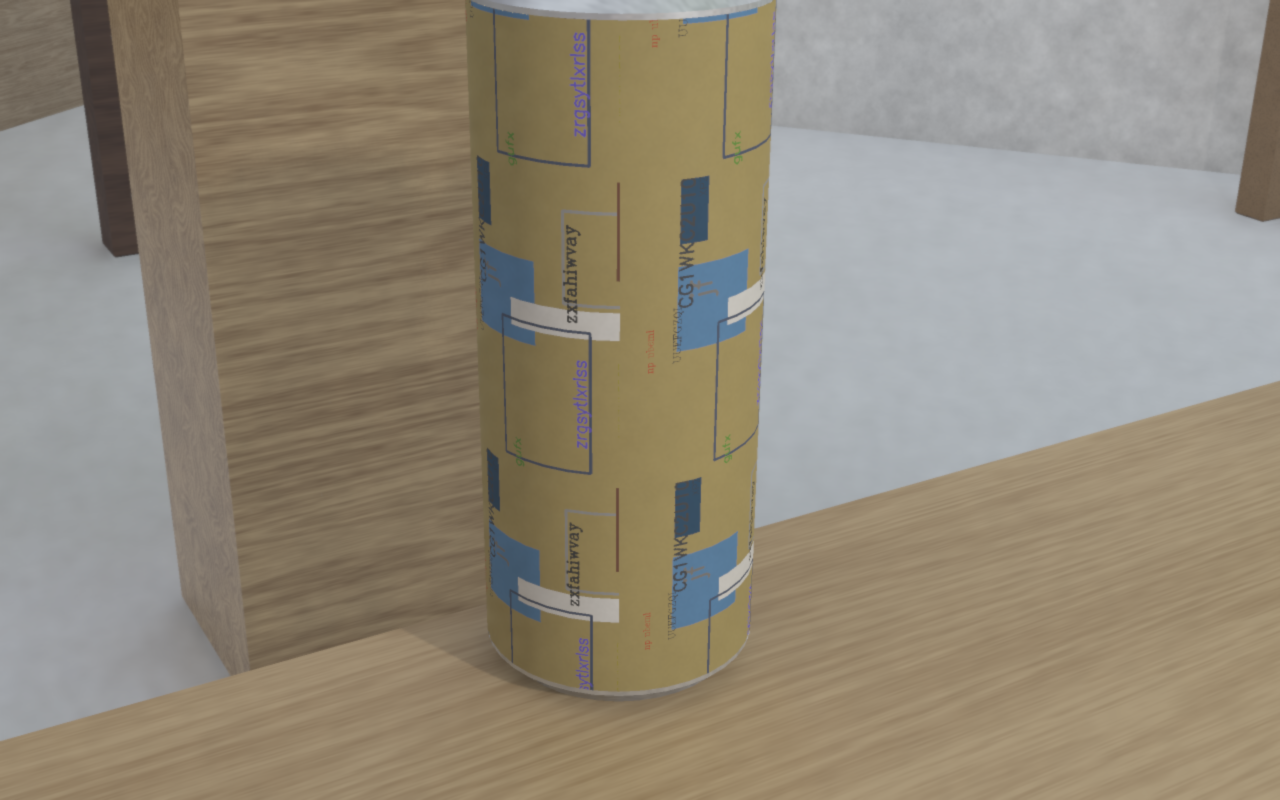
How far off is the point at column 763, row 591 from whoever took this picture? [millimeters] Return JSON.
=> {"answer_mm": 340}
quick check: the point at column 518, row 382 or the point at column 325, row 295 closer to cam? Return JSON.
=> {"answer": "point at column 518, row 382"}
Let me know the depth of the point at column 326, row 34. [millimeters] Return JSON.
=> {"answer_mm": 1314}
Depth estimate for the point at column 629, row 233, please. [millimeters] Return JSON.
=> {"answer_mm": 260}
